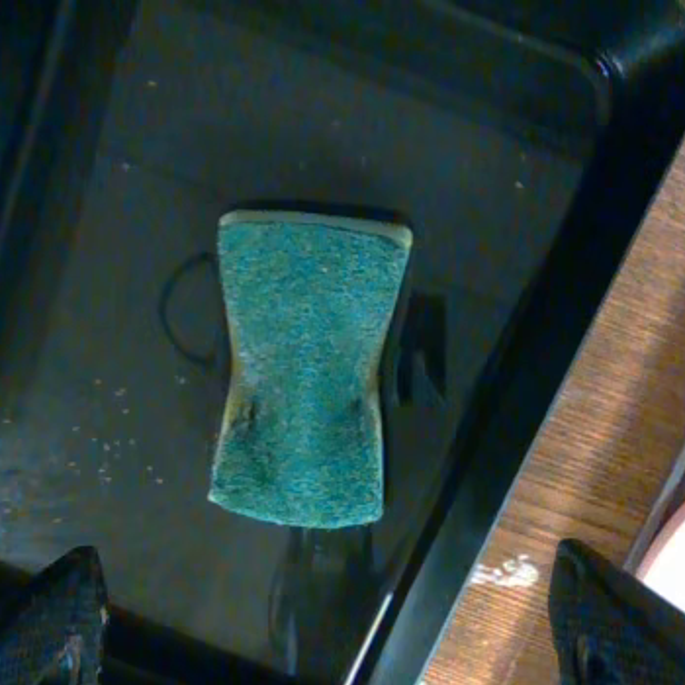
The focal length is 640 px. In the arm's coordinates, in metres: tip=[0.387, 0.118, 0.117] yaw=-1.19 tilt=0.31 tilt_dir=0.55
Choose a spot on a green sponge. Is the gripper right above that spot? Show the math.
Green sponge: pixel (312, 267)
Spot straight below the gripper: (348, 417)
Offset right in the image ≈ -0.010 m
Offset up in the image ≈ 0.045 m
Image right, in the arm's axes = (cos(yaw), sin(yaw)) = (cos(-1.19), sin(-1.19)) = (0.372, -0.928)
Image up, in the arm's axes = (-sin(yaw), cos(yaw)) = (0.928, 0.372)
Move = offset right × image right + offset up × image up = -0.010 × (0.372, -0.928) + 0.045 × (0.928, 0.372) = (0.038, 0.026) m
Goal = tip + move = (0.387, 0.118) + (0.038, 0.026) = (0.425, 0.144) m
Length of the move = √(0.038² + 0.026²) = 0.046 m
Lined up (within 0.02 m)? 0.046 ≥ 0.02, so no
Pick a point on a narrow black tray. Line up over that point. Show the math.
Narrow black tray: pixel (476, 116)
Spot straight below the gripper: (348, 417)
Offset right in the image ≈ 0.039 m
Offset up in the image ≈ 0.092 m
Image right, in the arm's axes = (cos(yaw), sin(yaw)) = (cos(-1.19), sin(-1.19)) = (0.372, -0.928)
Image up, in the arm's axes = (-sin(yaw), cos(yaw)) = (0.928, 0.372)
Move = offset right × image right + offset up × image up = 0.039 × (0.372, -0.928) + 0.092 × (0.928, 0.372) = (0.100, -0.002) m
Goal = tip + move = (0.387, 0.118) + (0.100, -0.002) = (0.487, 0.116) m
Length of the move = √(0.100² + (-0.002)²) = 0.100 m
Lined up before the move (within 0.02 m)? 0.100 ≥ 0.02, so no
